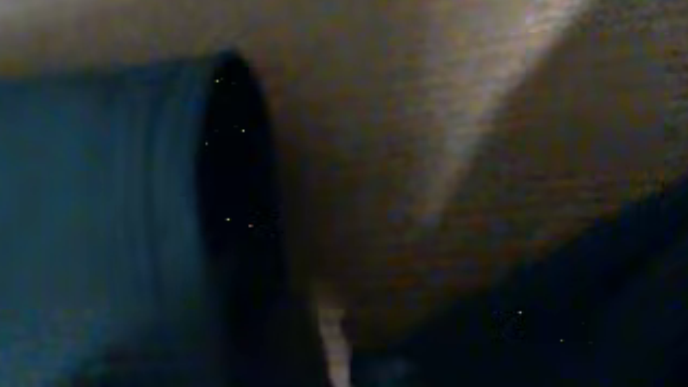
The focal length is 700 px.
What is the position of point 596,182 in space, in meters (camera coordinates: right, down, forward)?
(0.037, -0.002, 0.110)

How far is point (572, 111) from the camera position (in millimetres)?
109

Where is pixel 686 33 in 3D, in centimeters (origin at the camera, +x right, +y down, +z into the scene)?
(4.7, -2.3, 10.4)

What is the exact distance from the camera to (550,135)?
0.361ft

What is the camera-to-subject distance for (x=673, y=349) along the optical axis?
9.2cm

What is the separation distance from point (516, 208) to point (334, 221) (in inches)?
1.12

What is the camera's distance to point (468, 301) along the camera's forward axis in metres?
0.113

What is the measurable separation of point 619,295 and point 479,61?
39mm

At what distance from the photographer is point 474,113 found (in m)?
0.112

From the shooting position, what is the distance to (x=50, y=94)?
104mm

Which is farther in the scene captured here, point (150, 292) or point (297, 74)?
point (297, 74)

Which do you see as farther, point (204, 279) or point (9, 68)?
point (9, 68)

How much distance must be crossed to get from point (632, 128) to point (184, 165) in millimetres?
65

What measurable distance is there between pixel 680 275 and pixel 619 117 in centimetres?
2.5

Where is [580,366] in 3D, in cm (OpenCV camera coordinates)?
(3.0, 2.2, 9.6)

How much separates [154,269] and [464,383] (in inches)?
1.82

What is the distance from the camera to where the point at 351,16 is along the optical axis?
0.113m

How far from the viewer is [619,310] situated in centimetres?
9.6

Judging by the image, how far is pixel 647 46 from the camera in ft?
0.347

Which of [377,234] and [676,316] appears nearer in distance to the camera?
[676,316]

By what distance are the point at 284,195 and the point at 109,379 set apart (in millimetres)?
45
